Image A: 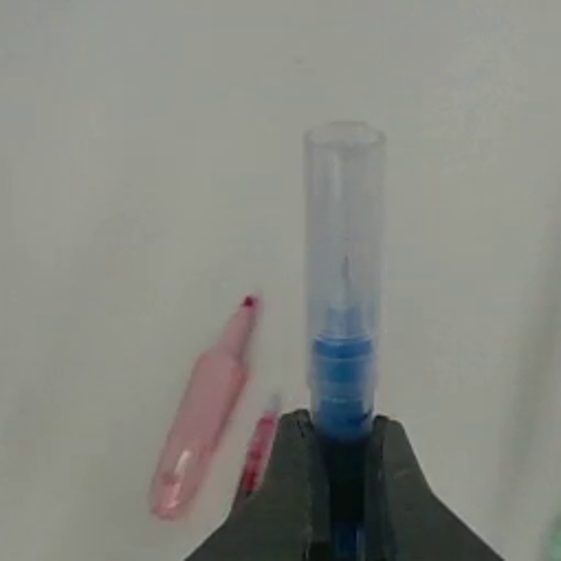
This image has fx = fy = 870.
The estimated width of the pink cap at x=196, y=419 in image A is 2.7 cm.
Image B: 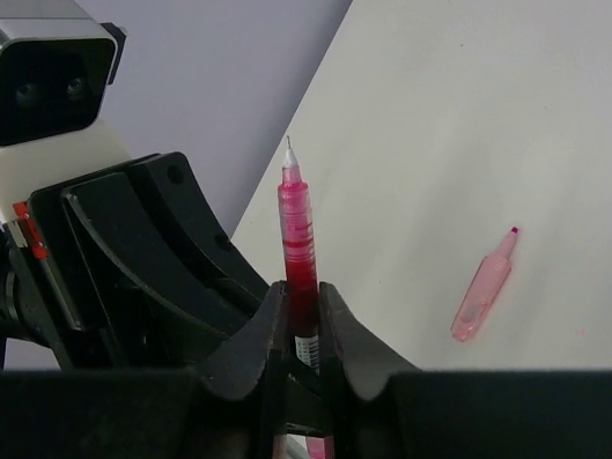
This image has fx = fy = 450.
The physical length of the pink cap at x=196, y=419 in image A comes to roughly 11.8 cm.
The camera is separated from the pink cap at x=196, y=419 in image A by 42.8 cm.
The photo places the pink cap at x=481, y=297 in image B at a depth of 41.3 cm.
